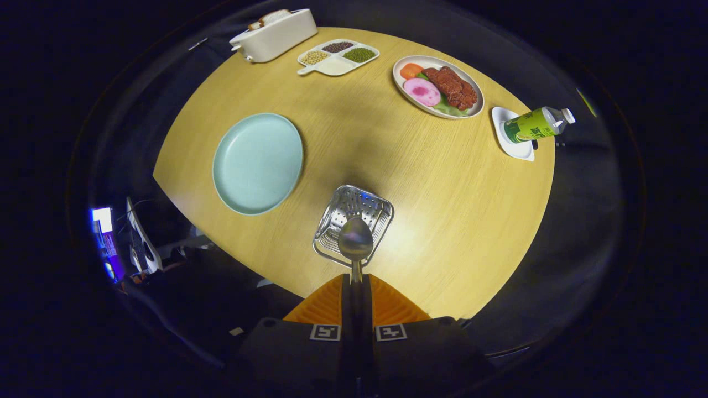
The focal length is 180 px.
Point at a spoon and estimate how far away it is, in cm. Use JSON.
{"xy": [355, 242], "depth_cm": 14.5}
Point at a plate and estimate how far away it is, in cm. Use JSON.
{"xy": [256, 167], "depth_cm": 30.1}
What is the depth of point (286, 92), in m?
0.288
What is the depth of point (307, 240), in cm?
31.4
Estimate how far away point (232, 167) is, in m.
0.297
